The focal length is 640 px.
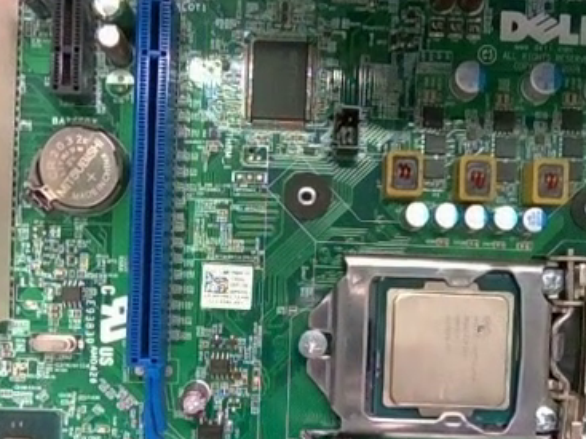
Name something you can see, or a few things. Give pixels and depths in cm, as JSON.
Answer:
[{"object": "green motherboard", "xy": [235, 149], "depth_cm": 16.8}, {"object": "cpu", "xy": [447, 348], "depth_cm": 15.8}]

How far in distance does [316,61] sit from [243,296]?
0.210 feet

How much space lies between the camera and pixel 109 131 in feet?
0.552

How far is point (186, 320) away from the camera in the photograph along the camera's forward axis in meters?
0.165

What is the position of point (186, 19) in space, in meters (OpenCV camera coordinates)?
(-0.027, -0.051, 0.170)

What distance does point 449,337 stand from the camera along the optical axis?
0.158m

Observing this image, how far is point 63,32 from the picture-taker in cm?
15.9

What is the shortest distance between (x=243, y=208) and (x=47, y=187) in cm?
4.9

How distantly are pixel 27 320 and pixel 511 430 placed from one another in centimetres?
12.9

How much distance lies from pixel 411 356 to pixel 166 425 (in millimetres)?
66

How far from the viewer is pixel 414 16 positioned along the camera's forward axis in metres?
0.168

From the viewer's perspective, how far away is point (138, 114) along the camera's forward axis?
157 millimetres

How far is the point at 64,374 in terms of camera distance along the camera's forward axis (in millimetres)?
165

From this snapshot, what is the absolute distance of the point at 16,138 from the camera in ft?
0.552

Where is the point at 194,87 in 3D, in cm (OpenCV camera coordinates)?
(-2.5, -3.4, 16.9)
